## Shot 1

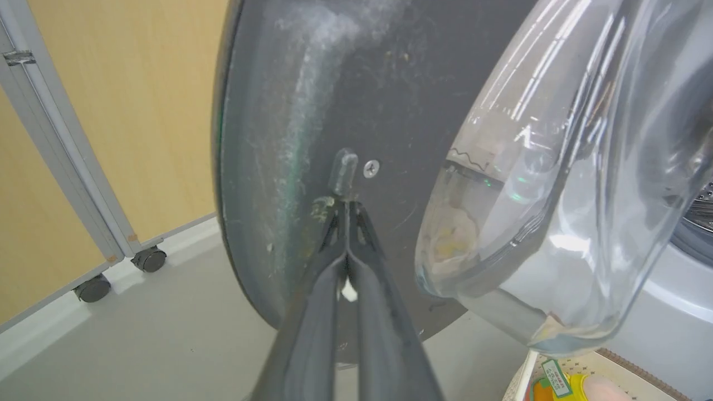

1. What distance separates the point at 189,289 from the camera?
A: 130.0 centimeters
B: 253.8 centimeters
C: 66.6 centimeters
C
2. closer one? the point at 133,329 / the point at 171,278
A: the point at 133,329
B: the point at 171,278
A
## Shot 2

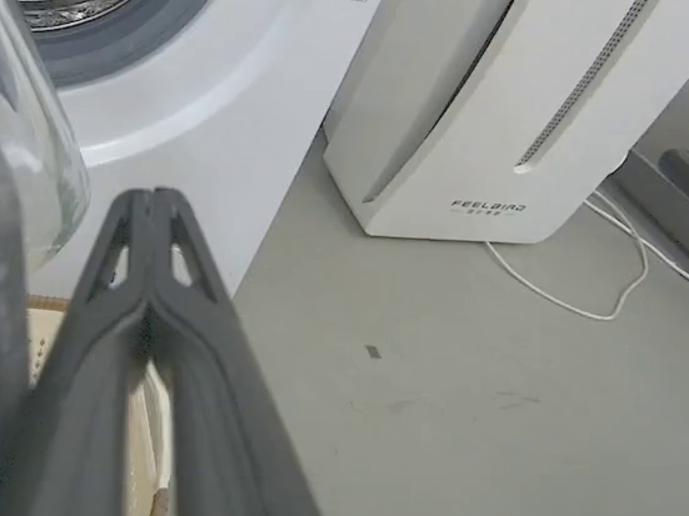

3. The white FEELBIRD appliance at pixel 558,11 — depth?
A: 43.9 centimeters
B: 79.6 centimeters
B
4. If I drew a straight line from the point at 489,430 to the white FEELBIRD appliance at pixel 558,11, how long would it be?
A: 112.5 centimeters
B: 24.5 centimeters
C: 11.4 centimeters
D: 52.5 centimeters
D
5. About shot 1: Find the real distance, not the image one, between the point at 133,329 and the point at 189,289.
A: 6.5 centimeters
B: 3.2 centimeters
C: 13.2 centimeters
C
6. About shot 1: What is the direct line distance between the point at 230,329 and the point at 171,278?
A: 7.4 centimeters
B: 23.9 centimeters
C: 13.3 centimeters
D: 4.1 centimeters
B
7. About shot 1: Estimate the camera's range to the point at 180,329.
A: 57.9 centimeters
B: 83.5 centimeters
A
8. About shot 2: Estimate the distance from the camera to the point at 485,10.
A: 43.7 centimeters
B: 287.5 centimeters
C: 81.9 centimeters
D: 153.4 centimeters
C
